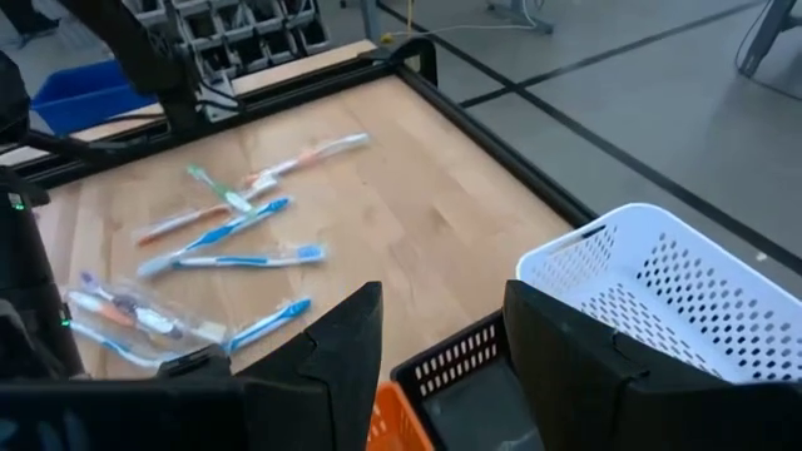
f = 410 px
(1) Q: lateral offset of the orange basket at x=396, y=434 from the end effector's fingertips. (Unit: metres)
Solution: About 0.015 metres to the left, I think.
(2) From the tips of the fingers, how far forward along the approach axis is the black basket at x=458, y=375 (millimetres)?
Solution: Approx. 171 millimetres.
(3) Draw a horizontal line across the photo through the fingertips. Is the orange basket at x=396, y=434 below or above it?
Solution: The orange basket at x=396, y=434 appears below the fingertips in the photo.
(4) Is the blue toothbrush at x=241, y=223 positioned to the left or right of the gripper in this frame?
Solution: Going by the photo, left.
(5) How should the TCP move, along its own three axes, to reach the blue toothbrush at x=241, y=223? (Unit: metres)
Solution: Shift 0.210 metres to the left, 0.115 metres down and 0.371 metres forward.
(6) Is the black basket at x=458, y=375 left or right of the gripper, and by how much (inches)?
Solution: Close to 1.4 inches to the right.
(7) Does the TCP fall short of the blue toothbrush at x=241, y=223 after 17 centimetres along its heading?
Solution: yes
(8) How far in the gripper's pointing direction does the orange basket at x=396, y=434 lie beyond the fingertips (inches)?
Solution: 5.3 inches or so.
